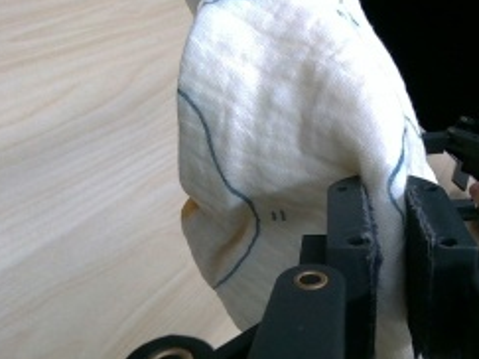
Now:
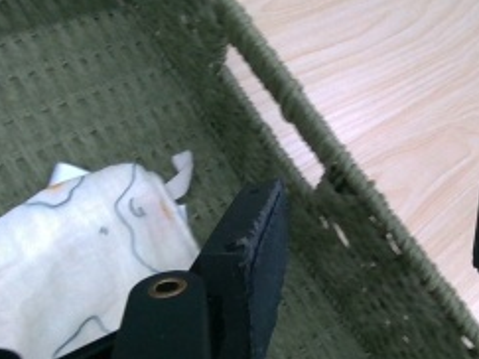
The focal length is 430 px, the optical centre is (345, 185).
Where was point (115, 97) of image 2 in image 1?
out of view
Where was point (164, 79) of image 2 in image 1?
out of view
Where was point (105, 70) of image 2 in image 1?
out of view
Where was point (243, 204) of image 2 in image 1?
on the gripper
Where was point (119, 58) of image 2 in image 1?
out of view
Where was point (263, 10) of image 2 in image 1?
out of view
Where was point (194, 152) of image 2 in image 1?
out of view
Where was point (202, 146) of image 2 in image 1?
out of view
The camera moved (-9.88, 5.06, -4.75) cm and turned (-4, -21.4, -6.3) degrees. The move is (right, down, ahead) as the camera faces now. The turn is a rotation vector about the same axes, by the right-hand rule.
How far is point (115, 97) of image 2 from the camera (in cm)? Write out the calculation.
Match in image 1: out of view, so can't triangulate
Depth by eye: about 26.6 cm
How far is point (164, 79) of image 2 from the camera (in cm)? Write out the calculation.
Match in image 1: out of view, so can't triangulate
Depth by eye: about 28.2 cm
